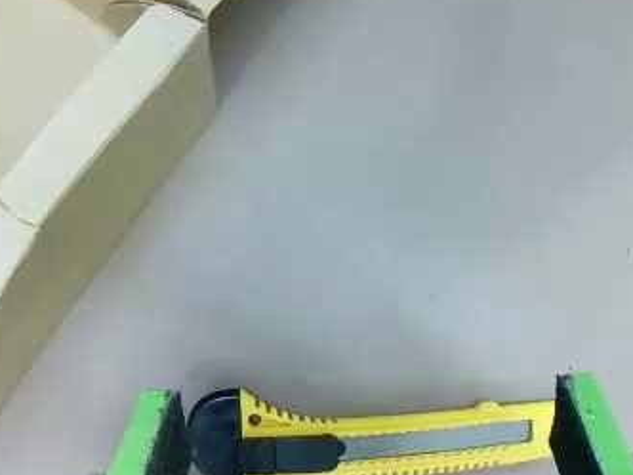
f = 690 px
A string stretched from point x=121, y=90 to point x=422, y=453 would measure 6.6 inches.
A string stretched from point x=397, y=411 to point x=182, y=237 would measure 4.1 inches.
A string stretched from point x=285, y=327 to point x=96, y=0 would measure 5.5 inches.
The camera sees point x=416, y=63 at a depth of 10.7 inches.
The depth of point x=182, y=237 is 10.1 inches.
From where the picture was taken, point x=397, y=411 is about 10.1 inches away.
